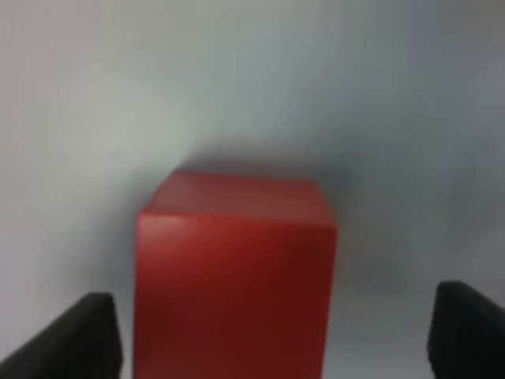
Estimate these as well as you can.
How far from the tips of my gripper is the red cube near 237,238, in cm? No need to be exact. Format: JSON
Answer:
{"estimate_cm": 3}
